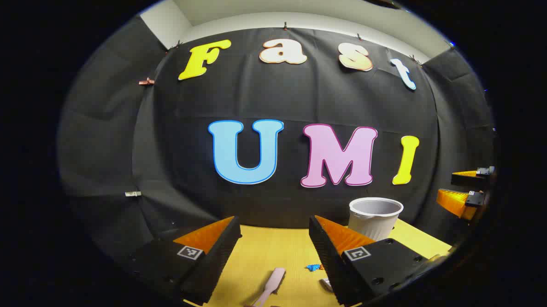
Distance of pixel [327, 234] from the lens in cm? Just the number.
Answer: 10.1
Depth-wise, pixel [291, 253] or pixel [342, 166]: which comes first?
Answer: pixel [291, 253]
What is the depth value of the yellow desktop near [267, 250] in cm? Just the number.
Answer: 52.8
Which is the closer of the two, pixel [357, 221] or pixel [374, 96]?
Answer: pixel [357, 221]
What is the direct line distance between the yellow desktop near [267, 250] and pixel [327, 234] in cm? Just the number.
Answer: 60.3
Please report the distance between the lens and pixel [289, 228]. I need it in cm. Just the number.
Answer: 72.9
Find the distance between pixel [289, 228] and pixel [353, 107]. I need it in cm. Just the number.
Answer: 81.9
